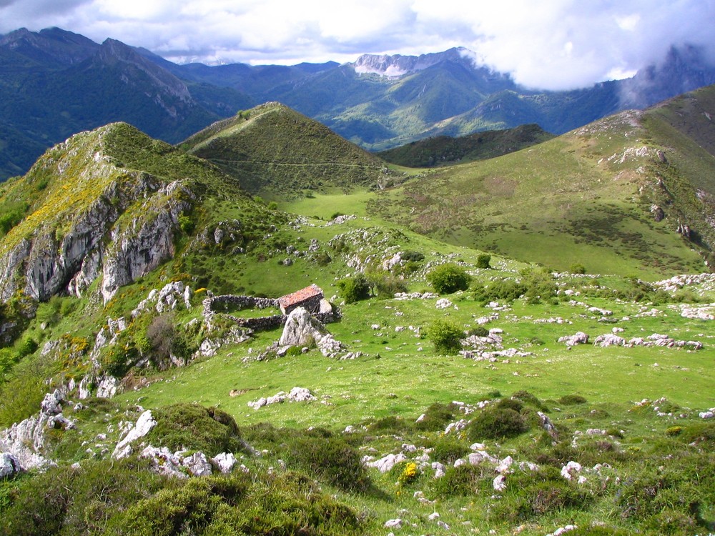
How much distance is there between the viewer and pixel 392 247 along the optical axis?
58.2 metres

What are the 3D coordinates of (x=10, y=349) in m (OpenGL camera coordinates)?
(-58.86, -13.76, -69.81)

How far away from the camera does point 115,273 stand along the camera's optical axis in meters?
67.6

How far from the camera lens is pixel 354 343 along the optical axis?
34.6m

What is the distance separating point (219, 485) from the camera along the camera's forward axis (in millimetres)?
9188

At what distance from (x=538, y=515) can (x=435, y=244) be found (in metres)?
59.1

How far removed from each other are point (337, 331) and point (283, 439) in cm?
2243

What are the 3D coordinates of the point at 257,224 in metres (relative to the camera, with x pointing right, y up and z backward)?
(-16.90, 7.33, -69.75)

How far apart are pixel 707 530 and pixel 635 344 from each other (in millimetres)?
22411

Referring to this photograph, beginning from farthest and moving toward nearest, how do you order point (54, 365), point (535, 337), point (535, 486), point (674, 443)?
point (54, 365) → point (535, 337) → point (674, 443) → point (535, 486)

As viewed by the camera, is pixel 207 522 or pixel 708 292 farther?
pixel 708 292

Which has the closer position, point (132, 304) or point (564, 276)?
point (564, 276)

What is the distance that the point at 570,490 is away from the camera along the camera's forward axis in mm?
9828

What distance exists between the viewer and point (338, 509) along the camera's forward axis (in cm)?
918

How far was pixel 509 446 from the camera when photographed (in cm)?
1420

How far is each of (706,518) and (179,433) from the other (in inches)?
517

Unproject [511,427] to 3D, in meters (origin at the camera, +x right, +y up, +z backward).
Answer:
(5.71, -5.92, -15.26)

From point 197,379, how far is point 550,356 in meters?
27.8

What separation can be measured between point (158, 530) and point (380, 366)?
21.2 m

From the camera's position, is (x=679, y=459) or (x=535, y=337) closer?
(x=679, y=459)

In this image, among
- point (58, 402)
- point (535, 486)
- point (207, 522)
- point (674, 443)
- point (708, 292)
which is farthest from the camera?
point (708, 292)

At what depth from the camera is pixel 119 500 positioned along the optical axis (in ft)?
28.7

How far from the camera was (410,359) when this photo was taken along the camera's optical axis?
29188mm
